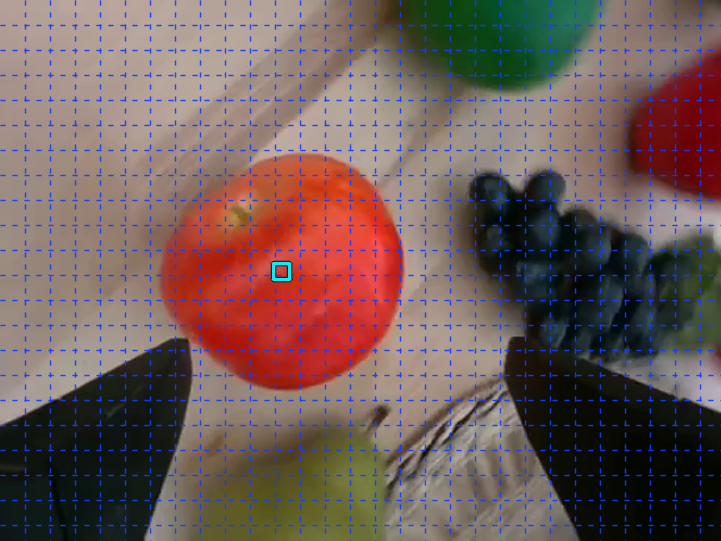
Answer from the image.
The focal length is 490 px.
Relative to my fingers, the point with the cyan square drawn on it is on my left.
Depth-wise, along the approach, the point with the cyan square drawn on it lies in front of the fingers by 2.1 centimeters.
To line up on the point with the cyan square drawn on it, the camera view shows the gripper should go up.
